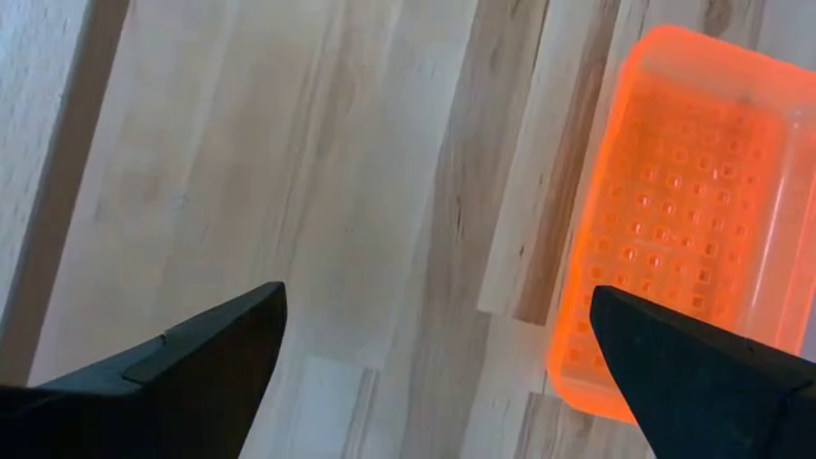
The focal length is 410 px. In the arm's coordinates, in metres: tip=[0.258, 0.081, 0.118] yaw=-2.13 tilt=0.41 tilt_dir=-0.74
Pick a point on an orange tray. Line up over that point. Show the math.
Orange tray: at (695, 236)
Spot straight below the gripper: (412, 280)
Gap right in the image ≈ 0.177 m
Gap up in the image ≈ 0.027 m
Image right, in the arm's axes = (cos(yaw), sin(yaw)) = (cos(-2.13), sin(-2.13)) = (-0.531, -0.848)
Image up, in the arm's axes = (-sin(yaw), cos(yaw)) = (0.848, -0.531)
Move = gap right × image right + gap up × image up = 0.177 × (-0.531, -0.848) + 0.027 × (0.848, -0.531) = (-0.071, -0.164) m
Target = tip + move = (0.258, 0.081) + (-0.071, -0.164) = (0.187, -0.083) m
Length of the move = √((-0.071)² + (-0.164)²) = 0.179 m
Lined up already (within 0.02 m)? 0.179 ≥ 0.02, so no
